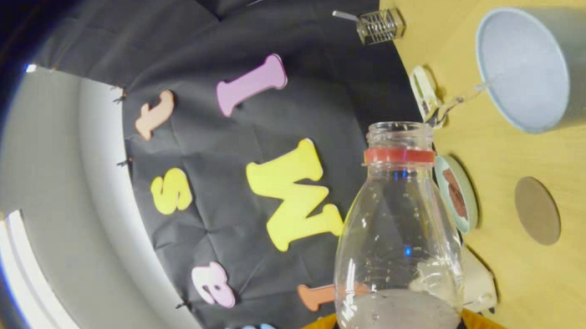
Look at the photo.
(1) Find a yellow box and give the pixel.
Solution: No yellow box in view.
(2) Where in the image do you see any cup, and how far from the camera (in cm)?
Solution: (x=570, y=66), 7 centimetres
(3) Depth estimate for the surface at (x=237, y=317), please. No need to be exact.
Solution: ~112 centimetres.
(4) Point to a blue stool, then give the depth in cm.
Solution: Not found.
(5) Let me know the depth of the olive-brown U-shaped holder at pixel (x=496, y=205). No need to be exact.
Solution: No olive-brown U-shaped holder in this image.
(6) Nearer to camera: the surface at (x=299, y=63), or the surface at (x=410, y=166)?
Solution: The surface at (x=410, y=166).
